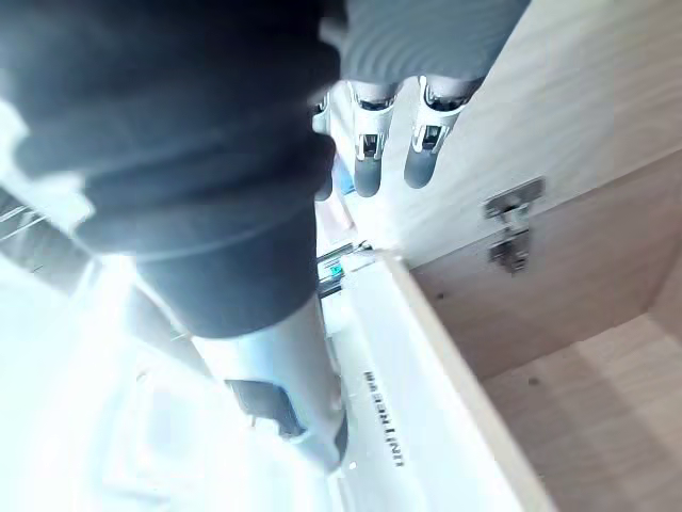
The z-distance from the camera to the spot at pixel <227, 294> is 6.2 centimetres.
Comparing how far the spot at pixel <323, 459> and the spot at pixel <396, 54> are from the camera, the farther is the spot at pixel <323, 459>.
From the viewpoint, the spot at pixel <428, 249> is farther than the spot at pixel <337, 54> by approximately 28.1 centimetres.
